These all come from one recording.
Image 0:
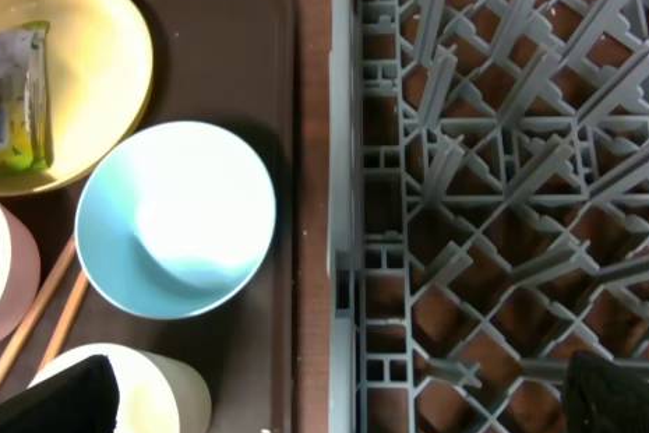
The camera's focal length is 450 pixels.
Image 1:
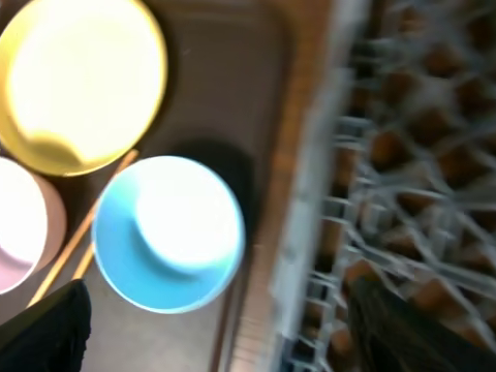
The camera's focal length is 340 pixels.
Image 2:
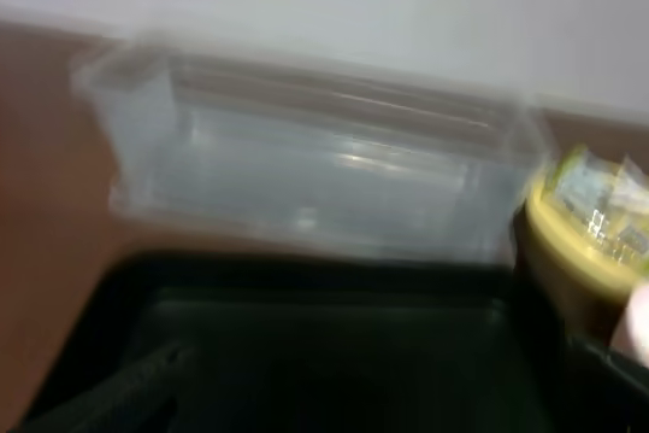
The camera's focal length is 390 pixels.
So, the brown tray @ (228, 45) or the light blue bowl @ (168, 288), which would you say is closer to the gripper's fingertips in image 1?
The light blue bowl
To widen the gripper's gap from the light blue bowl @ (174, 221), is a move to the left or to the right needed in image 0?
Right
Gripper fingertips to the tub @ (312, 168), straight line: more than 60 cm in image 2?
No
